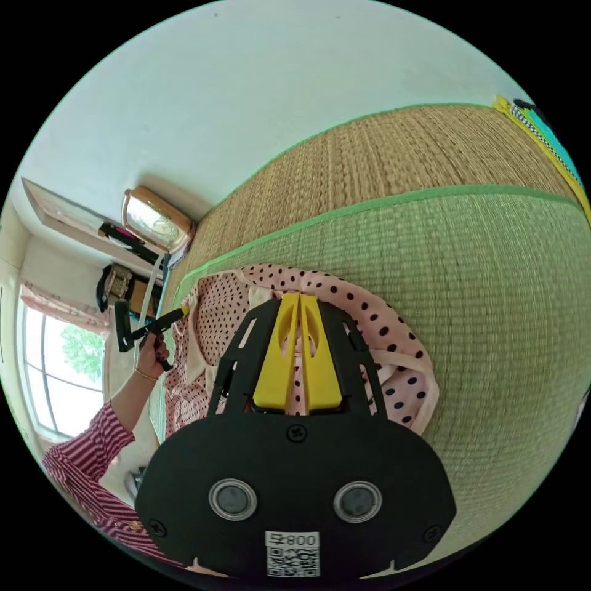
Operator: Pixel <237, 237> — depth (cm)? Leave out the unit.
Robot: 38.7
Operator: Pixel <305, 173> — depth (cm)? Leave out the unit.
Robot: 29.4
Operator: Pixel <401, 412> — depth (cm)? Leave out the unit.
Robot: 12.0
Operator: Pixel <309, 229> — depth (cm)? Leave out the unit.
Robot: 24.7
Operator: Pixel <431, 236> — depth (cm)? Leave out the unit.
Robot: 14.3
Operator: Pixel <241, 246> — depth (cm)? Leave out the unit.
Robot: 36.5
Operator: Pixel <401, 412> is how far from pixel <309, 229> (cm)? Leave out the unit.
Robot: 25.4
Operator: Next, the distance between pixel <237, 237> and pixel <305, 173>. Measure in cm. Leave out the unit.
Robot: 21.1
